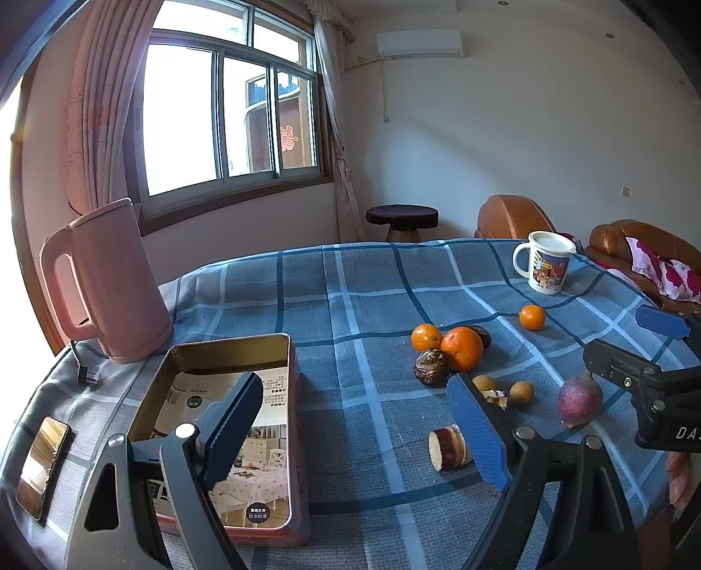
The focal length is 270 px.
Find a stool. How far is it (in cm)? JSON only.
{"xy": [405, 218], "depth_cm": 207.0}
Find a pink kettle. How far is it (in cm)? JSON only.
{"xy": [130, 321], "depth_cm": 29.1}
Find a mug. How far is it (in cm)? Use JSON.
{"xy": [551, 250], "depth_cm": 36.5}
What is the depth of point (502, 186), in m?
2.073
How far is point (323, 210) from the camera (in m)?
2.269
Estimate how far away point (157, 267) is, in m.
0.948
